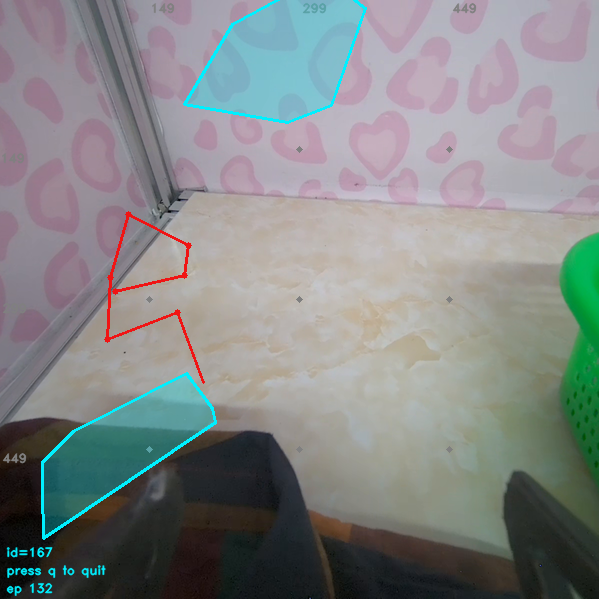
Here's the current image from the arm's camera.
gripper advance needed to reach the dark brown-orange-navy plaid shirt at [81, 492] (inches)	1.4
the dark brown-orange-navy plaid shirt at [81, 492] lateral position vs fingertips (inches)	left by 4.4
